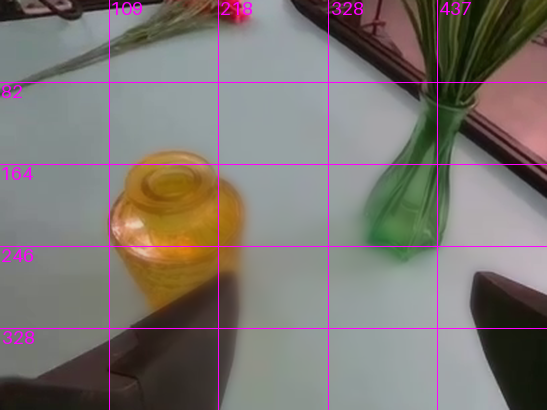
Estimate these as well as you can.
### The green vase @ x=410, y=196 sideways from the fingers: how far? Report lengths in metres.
0.048 right

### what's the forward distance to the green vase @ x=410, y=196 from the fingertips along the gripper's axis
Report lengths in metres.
0.189

